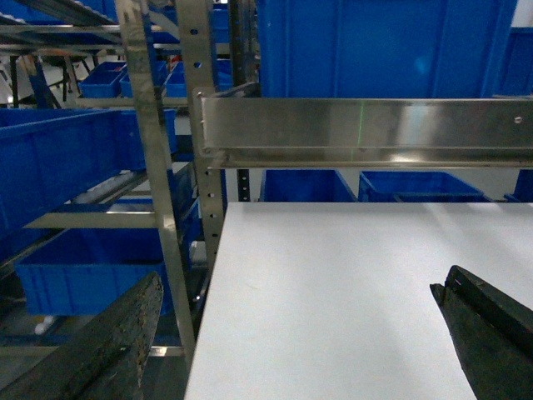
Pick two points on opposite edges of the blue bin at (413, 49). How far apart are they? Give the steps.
Actual span ≈ 32.9 cm
Endpoints: (261, 49), (505, 49)
Span in pixels = 505 - 261 = 244 px
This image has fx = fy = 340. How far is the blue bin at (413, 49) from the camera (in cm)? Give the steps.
Distance from the camera = focal length × actual span / span in pixels = 340 × 32.9 / 244 = 45.8 cm
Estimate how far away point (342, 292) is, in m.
0.402
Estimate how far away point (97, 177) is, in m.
0.829
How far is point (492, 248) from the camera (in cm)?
47.4
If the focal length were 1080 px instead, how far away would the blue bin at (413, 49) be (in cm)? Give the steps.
Distance from the camera = focal length × actual span / span in pixels = 1080 × 32.9 / 244 = 145.6 cm
